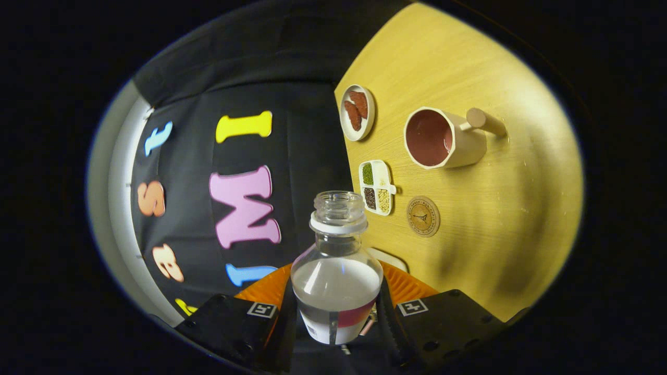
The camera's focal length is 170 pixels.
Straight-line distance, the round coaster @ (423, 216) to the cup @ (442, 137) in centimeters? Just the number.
17.6
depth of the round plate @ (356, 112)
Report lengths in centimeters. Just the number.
46.4
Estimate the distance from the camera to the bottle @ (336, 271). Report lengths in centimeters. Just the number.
9.1
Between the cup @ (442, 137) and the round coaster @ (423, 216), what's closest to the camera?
cup
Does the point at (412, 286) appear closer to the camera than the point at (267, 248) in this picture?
yep
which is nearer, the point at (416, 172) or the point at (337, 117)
point at (416, 172)
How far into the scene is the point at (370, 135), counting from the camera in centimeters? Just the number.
46.0
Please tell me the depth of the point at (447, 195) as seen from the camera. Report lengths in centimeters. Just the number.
24.2
